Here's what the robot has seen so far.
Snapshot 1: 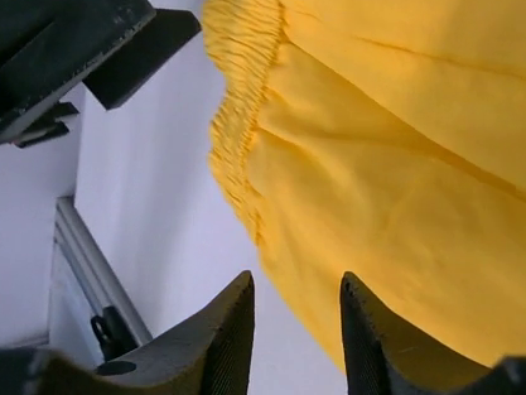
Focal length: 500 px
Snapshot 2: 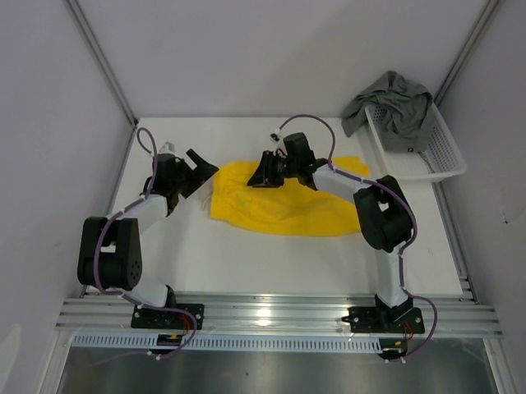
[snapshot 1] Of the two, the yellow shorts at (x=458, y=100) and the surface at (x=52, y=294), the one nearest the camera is the yellow shorts at (x=458, y=100).
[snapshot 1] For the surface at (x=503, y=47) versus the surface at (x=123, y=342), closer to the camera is the surface at (x=503, y=47).
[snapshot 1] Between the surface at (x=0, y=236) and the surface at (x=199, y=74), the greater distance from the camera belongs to the surface at (x=0, y=236).
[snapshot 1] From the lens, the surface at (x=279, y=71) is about 300 mm away.
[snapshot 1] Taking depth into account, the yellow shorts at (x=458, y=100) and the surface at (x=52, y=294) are 734 mm apart.
